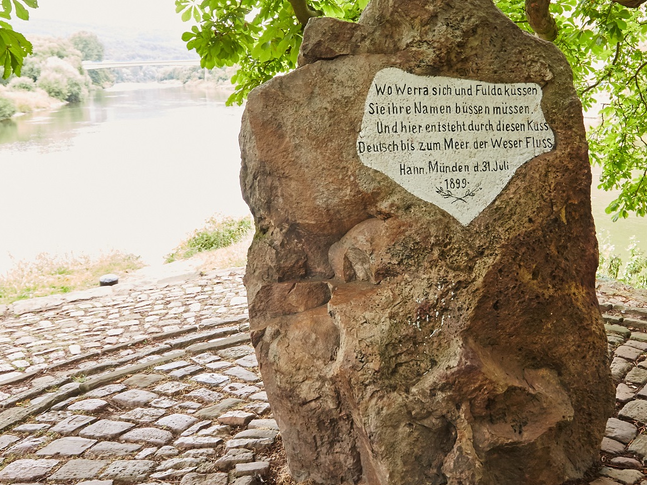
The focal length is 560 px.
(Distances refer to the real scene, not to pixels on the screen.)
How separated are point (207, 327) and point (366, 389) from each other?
317 cm

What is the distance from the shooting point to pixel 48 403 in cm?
460

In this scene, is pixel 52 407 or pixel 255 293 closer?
pixel 255 293

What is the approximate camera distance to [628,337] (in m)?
4.68

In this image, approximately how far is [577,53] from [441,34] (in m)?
4.03

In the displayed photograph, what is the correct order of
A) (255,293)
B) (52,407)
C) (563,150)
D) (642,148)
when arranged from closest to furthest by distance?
(563,150)
(255,293)
(52,407)
(642,148)

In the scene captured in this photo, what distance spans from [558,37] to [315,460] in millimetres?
4927

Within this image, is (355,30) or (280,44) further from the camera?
(280,44)

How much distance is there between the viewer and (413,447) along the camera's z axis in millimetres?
2855

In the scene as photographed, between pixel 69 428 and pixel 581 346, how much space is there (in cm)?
335

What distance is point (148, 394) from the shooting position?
463 centimetres

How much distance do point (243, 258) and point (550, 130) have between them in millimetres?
7500

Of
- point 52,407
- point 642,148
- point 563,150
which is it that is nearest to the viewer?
point 563,150

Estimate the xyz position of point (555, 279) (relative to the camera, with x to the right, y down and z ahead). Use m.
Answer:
(1.24, 0.19, 2.86)

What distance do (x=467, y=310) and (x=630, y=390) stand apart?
2033 millimetres

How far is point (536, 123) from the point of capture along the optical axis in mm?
2825

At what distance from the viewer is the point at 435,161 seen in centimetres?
288

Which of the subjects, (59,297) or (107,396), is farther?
(59,297)

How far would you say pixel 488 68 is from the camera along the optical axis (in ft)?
9.37

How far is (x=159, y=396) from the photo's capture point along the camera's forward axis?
15.1 ft

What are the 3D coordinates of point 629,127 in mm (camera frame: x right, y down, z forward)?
(3747, -1392, 6190)

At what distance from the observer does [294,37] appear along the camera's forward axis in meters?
4.82

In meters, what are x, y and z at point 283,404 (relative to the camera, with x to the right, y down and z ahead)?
(-0.18, 0.85, 3.32)
